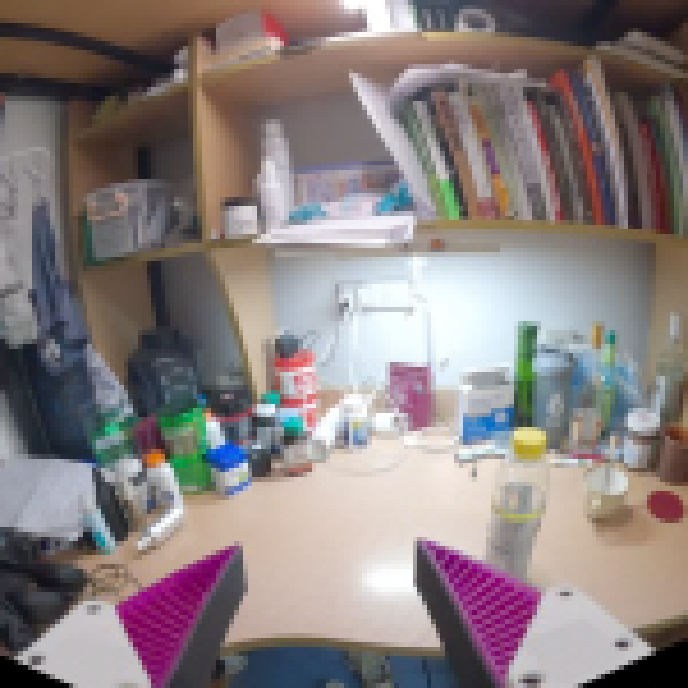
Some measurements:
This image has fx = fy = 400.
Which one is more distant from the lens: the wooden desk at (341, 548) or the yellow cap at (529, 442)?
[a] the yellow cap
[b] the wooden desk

[b]

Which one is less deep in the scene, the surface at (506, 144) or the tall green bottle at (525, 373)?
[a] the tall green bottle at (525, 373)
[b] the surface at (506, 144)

[b]

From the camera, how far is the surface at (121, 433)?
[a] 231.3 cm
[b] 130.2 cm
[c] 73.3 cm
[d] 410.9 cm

[c]

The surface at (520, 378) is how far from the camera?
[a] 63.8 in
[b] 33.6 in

[b]

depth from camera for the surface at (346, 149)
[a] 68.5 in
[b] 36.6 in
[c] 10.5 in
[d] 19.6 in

[b]

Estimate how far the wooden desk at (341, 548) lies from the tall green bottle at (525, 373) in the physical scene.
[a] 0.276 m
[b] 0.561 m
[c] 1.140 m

[b]

